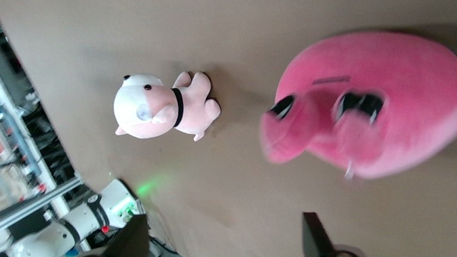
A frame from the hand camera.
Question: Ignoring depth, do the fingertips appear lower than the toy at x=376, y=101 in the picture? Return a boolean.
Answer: true

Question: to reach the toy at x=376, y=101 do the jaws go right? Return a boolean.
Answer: true

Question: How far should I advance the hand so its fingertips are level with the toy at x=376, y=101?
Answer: 1.8 inches

